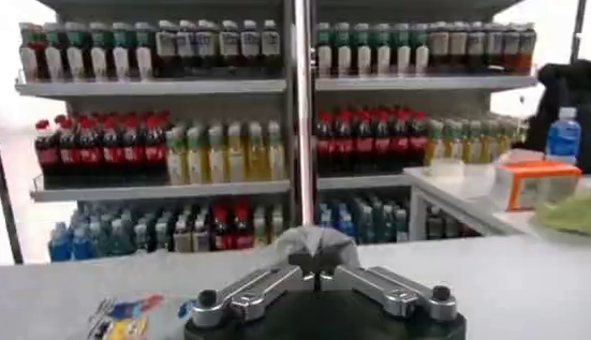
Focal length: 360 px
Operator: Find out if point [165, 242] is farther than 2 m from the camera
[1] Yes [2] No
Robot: [2]
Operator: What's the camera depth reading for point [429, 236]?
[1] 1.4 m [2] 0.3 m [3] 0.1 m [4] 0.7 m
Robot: [1]
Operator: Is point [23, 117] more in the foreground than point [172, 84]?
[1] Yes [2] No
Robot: [2]
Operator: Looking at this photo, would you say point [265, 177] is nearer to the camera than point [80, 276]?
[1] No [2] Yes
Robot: [1]
